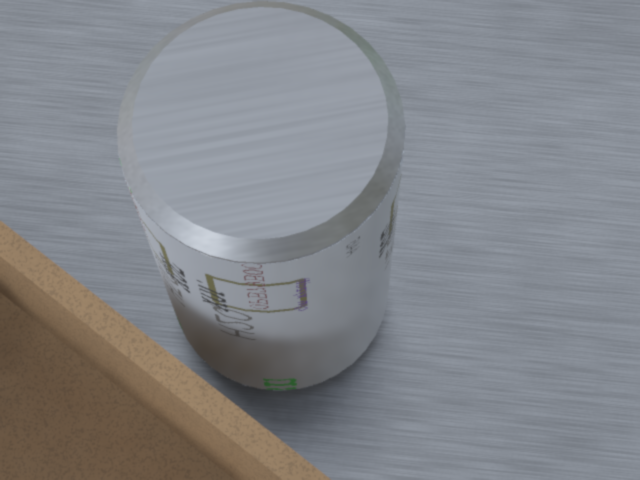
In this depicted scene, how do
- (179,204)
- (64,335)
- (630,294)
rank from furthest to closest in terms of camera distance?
1. (630,294)
2. (64,335)
3. (179,204)

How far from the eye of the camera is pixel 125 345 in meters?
0.34

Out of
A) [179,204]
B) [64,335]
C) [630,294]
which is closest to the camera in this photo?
[179,204]

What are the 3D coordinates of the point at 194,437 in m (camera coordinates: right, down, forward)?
(-0.035, 0.055, 0.378)

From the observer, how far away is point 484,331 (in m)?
0.41

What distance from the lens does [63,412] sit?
1.327ft

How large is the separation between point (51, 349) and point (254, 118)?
139 mm

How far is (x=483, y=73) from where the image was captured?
44.6cm

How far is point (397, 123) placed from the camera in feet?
1.01

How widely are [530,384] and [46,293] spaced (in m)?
0.15

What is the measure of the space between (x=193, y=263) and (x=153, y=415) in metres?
0.11

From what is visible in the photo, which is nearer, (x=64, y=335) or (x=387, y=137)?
(x=387, y=137)

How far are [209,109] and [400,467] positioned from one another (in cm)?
14.3

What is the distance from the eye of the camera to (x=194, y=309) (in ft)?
1.15

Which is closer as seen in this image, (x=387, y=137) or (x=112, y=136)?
(x=387, y=137)

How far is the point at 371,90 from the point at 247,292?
56mm

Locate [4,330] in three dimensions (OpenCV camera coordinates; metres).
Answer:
(-0.096, 0.028, 0.414)

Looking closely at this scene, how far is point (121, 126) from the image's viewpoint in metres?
0.31

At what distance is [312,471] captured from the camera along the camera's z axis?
0.33 metres

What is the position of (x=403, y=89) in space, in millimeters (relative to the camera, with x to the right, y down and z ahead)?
(27, -49, 444)

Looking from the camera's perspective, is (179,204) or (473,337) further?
(473,337)

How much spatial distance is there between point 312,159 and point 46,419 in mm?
148

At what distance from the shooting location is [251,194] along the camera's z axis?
300mm
